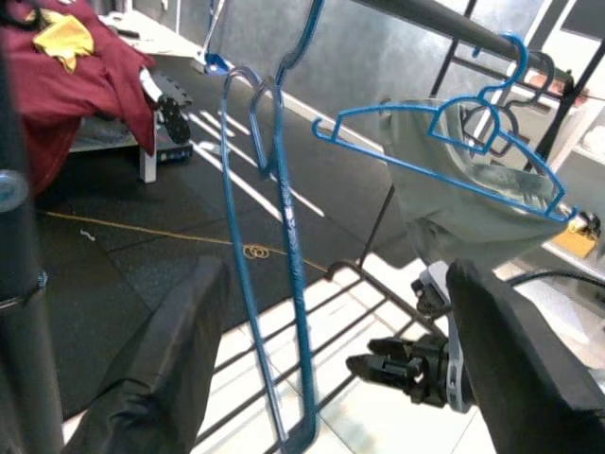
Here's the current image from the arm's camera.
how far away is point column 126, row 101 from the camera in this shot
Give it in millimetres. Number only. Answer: 1036
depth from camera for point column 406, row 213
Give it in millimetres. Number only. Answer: 636
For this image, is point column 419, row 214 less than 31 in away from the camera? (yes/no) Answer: yes
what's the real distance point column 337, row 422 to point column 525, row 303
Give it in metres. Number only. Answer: 0.950
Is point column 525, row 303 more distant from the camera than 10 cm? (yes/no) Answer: no
